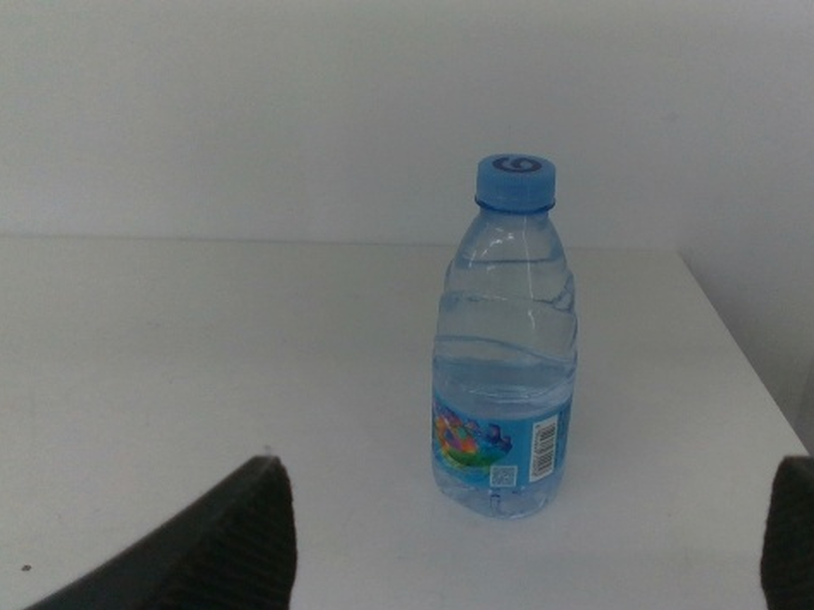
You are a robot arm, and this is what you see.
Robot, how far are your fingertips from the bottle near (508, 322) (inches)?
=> About 8.1 in.
